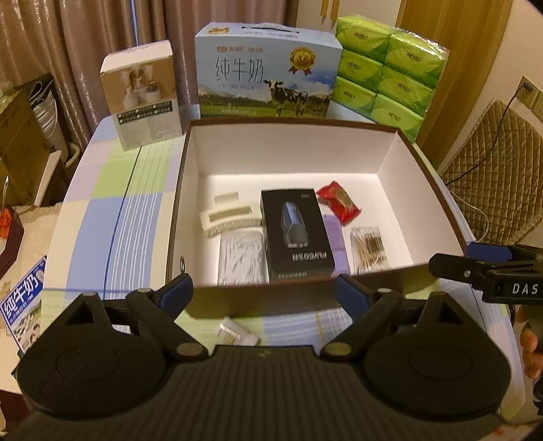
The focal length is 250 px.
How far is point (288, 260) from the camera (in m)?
0.290
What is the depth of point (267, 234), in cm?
30.8
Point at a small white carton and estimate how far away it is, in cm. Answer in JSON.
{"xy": [141, 98], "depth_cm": 37.3}
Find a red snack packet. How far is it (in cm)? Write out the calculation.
Location: (338, 201)
Opposite edges: (324, 186), (353, 219)
Size in the image = √((353 − 324)² + (219 − 186)²) = 44 px
Real size ≈ 7.0 cm
Depth = focal length × real size / size in the image = 250 × 7.0 / 44 = 39.8 cm
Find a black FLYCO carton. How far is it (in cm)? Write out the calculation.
Location: (295, 233)
Opposite edges: (264, 236), (325, 230)
Size in the image = √((325 − 264)² + (236 − 230)²) = 61 px
Real size ≈ 7.9 cm
Depth = focal length × real size / size in the image = 250 × 7.9 / 61 = 32.4 cm
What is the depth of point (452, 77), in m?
0.546
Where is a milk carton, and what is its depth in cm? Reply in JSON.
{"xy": [266, 71], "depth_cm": 41.3}
